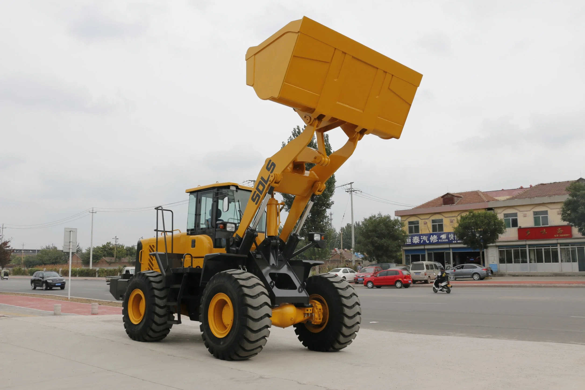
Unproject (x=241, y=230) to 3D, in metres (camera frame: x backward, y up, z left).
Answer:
(-8.64, -0.64, 0.93)

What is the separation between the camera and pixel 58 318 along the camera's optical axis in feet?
44.0

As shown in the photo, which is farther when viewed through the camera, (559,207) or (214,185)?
(559,207)

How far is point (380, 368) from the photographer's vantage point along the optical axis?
720cm

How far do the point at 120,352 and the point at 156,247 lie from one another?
2561 millimetres

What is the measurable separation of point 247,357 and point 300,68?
458 centimetres

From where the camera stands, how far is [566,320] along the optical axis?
45.7ft

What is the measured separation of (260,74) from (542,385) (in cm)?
609

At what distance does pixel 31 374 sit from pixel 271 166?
477cm

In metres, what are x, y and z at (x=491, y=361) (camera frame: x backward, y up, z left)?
(-7.76, -2.72, -3.25)

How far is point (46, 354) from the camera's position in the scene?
26.5 feet

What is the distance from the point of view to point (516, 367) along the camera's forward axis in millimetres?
7266

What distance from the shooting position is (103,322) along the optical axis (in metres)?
12.9

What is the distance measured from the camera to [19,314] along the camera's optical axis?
15305 mm

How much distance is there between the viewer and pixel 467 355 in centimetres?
834

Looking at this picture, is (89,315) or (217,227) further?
(89,315)

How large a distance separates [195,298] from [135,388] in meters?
3.49

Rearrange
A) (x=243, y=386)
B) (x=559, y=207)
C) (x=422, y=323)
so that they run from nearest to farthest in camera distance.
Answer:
(x=243, y=386), (x=422, y=323), (x=559, y=207)

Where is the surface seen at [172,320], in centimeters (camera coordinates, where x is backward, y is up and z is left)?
(-945, -249, 238)

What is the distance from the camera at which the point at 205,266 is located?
342 inches

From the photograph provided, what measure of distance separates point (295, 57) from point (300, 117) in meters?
1.17

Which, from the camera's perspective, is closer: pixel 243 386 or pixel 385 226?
pixel 243 386

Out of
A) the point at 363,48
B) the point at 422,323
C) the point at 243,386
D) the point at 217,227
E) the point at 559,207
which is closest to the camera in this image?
the point at 243,386
